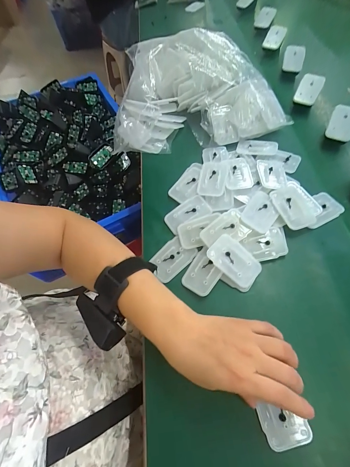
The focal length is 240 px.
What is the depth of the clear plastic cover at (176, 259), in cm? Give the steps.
Edges: (160, 281), (196, 248)
Real size ~ 6.9 cm
Size in the image = sqrt((196 - 160)**2 + (281 - 248)**2) = 49 px
Depth = focal length * real size / size in the image = 240 * 6.9 / 49 = 33.8 cm
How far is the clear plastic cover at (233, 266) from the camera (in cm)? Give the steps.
Edges: (214, 242), (254, 281)
Real size ~ 7.4 cm
Size in the image = sqrt((254 - 214)**2 + (281 - 242)**2) = 56 px
Depth = focal length * real size / size in the image = 240 * 7.4 / 56 = 31.7 cm
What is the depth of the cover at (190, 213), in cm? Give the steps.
Edges: (167, 226), (206, 202)
Real size ~ 7.1 cm
Size in the image = sqrt((206 - 167)**2 + (226 - 202)**2) = 46 px
Depth = focal length * real size / size in the image = 240 * 7.1 / 46 = 37.0 cm
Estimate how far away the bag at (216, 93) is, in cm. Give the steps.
Edges: (115, 121), (292, 121)
Real size ~ 34.5 cm
Size in the image = 292 - 115 = 177 px
Depth = focal length * real size / size in the image = 240 * 34.5 / 177 = 46.8 cm
